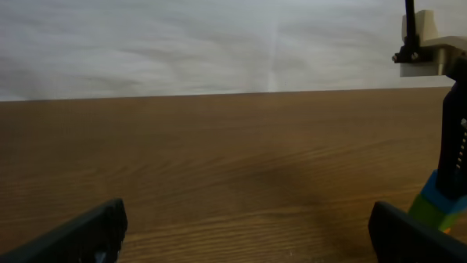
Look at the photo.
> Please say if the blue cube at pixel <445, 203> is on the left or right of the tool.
Right
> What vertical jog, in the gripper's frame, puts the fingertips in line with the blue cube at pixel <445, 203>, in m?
Down by 0.082 meters
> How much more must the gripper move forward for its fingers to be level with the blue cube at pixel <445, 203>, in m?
About 0.100 meters
